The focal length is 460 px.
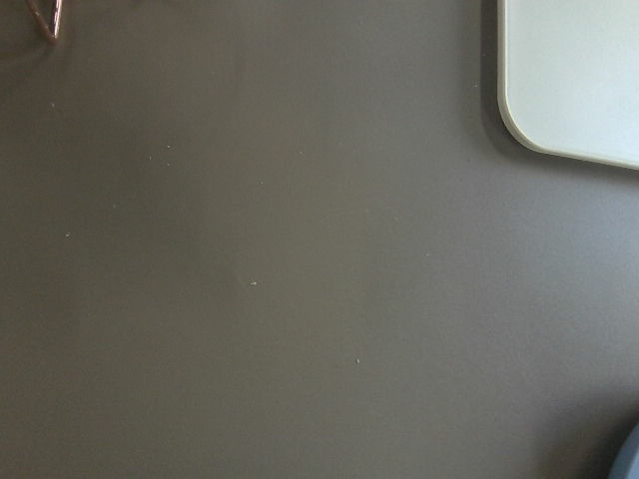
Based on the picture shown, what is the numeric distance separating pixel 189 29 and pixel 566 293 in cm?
29.1

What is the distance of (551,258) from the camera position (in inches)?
12.42

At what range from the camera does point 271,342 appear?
0.25 m

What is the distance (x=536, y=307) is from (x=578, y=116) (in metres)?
0.14

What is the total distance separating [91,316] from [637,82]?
1.336 feet

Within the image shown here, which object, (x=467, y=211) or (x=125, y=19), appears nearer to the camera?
(x=125, y=19)

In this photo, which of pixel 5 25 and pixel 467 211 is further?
pixel 467 211

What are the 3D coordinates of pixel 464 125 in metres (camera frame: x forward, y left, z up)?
(0.305, -0.095, 0.077)

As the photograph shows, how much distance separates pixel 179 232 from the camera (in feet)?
0.81

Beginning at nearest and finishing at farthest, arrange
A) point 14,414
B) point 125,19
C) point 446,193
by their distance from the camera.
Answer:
point 14,414 < point 125,19 < point 446,193

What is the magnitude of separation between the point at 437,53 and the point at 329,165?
0.363 feet

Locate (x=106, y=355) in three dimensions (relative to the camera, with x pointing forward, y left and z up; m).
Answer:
(0.228, 0.105, -0.056)

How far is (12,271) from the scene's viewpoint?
0.722 ft

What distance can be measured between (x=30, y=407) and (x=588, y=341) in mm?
334

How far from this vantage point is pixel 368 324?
0.887 ft

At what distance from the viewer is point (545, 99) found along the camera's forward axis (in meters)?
0.32

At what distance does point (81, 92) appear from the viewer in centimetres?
23.9

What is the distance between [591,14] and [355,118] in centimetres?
21.5

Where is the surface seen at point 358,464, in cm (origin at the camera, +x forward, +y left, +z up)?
(25.8, -2.2, -12.4)

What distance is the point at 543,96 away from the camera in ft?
1.06

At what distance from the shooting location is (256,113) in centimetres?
26.5

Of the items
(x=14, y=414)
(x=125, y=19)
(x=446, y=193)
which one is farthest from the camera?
(x=446, y=193)

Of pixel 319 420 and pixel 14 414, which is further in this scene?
pixel 319 420
